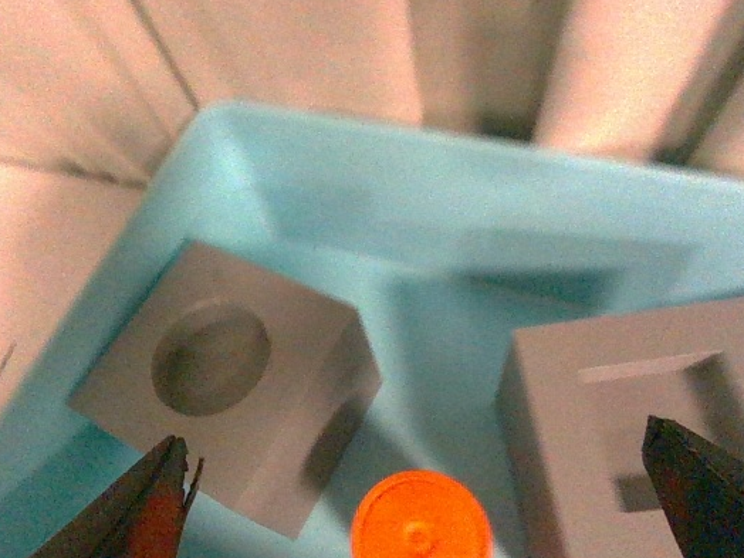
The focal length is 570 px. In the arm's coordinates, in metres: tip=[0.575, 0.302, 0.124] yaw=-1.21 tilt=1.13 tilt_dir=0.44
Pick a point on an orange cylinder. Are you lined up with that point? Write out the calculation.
Orange cylinder: at (420, 543)
Going straight down, the gripper lands at: (419, 555)
Gap right in the picture ~ 0.000 m
Gap up in the picture ~ 0.004 m
Picture right, in the arm's axes = (cos(yaw), sin(yaw)) = (cos(-1.21), sin(-1.21)) = (0.353, -0.936)
Picture up, in the arm's axes = (-sin(yaw), cos(yaw)) = (0.936, 0.353)
Move = gap right * picture right + gap up * picture up = 0.000 * (0.353, -0.936) + 0.004 * (0.936, 0.353) = (0.004, 0.001) m
Goal = tip + move = (0.575, 0.302) + (0.004, 0.001) = (0.579, 0.303) m
Distance to move = sqrt(0.004**2 + 0.001**2) = 0.004 m
Lined up (within 0.02 m)? 0.004 < 0.02, so yes
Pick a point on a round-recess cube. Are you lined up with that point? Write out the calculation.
Round-recess cube: at (232, 378)
Going straight down, the gripper lands at: (419, 555)
Gap right in the picture ~ -0.070 m
Gap up in the picture ~ 0.068 m
Picture right, in the arm's axes = (cos(yaw), sin(yaw)) = (cos(-1.21), sin(-1.21)) = (0.353, -0.936)
Picture up, in the arm's axes = (-sin(yaw), cos(yaw)) = (0.936, 0.353)
Move = gap right * picture right + gap up * picture up = -0.070 * (0.353, -0.936) + 0.068 * (0.936, 0.353) = (0.039, 0.090) m
Goal = tip + move = (0.575, 0.302) + (0.039, 0.090) = (0.614, 0.392) m
Distance to move = sqrt(0.039**2 + 0.090**2) = 0.098 m
Lined up (within 0.02 m)? 0.098 >= 0.02, so no
